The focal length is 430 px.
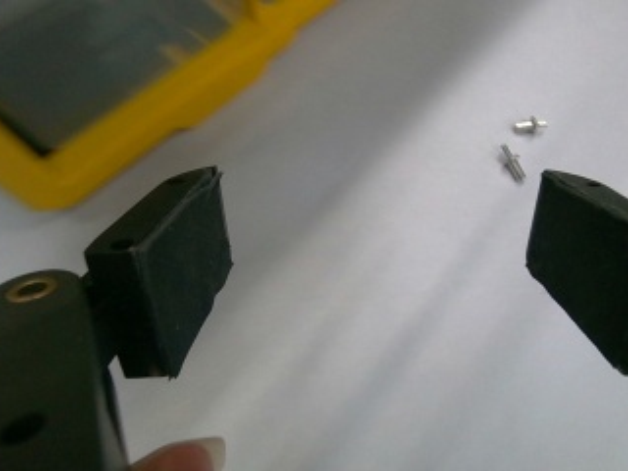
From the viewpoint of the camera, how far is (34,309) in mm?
71

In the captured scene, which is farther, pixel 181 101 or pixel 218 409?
pixel 181 101

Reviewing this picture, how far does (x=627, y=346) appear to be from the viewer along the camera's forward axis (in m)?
0.074

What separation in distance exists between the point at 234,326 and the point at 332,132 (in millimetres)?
111

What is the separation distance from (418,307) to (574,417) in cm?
8.1

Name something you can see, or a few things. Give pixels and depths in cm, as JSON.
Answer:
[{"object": "long screw", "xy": [511, 161], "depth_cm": 21.7}, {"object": "short screw", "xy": [530, 122], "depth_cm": 22.6}]

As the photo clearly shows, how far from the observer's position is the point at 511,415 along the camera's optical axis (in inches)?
6.84

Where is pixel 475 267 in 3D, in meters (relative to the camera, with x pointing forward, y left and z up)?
(0.198, -0.078, -0.016)

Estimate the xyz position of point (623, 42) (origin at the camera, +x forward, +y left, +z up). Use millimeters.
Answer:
(254, -199, 125)

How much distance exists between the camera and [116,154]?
0.654 feet

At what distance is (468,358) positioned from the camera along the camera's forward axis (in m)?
0.183

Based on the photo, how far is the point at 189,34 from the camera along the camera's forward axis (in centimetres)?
20.4

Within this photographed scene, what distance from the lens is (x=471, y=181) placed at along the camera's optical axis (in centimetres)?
21.6

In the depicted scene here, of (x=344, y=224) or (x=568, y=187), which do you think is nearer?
(x=568, y=187)

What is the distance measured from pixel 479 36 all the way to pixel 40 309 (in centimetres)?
27.0

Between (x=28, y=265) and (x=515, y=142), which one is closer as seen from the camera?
(x=28, y=265)

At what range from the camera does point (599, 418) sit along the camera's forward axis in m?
0.172

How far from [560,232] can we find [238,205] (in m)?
0.152
